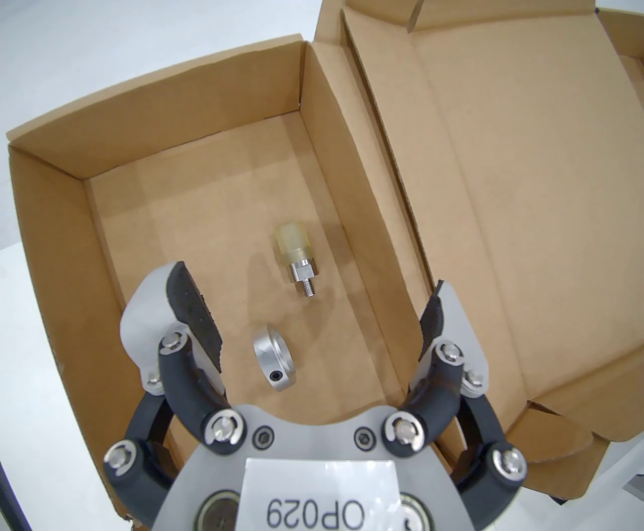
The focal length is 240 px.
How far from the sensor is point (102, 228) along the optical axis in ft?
0.64

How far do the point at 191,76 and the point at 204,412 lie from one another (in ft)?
0.63

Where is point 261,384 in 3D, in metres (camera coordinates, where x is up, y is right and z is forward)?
(-0.096, -0.044, 0.200)

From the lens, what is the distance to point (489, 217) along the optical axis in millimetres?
172

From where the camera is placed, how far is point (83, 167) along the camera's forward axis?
0.18 meters

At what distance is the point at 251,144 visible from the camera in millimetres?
209

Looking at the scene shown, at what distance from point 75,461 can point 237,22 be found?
41.9 cm

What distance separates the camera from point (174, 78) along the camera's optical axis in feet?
0.48

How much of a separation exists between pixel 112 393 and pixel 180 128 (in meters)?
0.20

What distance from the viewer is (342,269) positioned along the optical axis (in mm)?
211

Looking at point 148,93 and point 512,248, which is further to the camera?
point 512,248

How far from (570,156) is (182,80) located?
0.960 feet

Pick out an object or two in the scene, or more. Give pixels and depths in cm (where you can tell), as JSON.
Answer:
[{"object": "yellowish cap", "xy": [297, 256], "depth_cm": 18.9}, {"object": "silver collar ring", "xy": [274, 364]}]

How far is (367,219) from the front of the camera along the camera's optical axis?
167 millimetres

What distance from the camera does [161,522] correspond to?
0.05m

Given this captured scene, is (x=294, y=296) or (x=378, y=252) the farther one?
(x=294, y=296)

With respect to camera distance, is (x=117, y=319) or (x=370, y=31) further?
(x=117, y=319)

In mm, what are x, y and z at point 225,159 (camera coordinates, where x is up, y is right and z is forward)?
(97, -77, 207)
